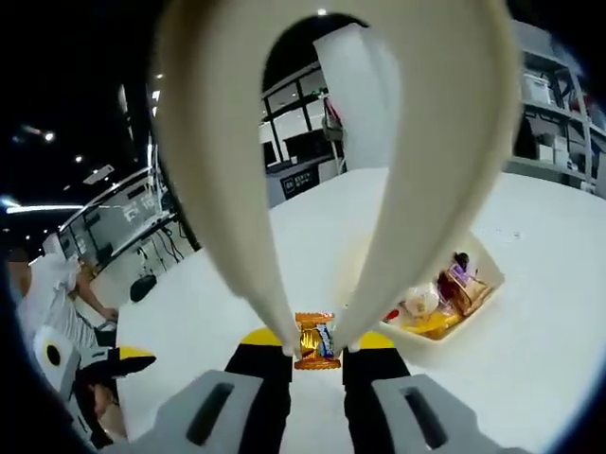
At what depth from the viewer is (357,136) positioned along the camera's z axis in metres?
2.24

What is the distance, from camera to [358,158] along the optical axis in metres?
2.40

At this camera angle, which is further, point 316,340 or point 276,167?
point 276,167

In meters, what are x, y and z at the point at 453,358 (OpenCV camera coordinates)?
(0.125, 0.111, 0.123)

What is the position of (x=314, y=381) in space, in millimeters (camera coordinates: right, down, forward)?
(0, 132, 148)

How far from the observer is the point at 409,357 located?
0.474ft

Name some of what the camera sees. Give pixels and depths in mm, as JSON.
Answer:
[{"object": "glossy orange-wrapped snack", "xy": [315, 342], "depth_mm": 98}]

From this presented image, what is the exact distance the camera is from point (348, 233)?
1.283 ft

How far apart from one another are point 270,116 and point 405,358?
4.48m

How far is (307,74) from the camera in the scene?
267.8cm

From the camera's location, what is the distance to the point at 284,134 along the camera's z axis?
11.937 feet

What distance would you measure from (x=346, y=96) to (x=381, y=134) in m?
0.67

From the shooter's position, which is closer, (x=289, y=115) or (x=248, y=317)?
(x=248, y=317)

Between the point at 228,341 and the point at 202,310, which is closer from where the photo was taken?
the point at 228,341

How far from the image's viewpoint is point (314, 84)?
2.74 metres

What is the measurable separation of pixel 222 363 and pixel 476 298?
10.93 inches

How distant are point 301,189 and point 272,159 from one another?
35.30 inches

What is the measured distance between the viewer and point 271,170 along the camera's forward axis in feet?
7.42
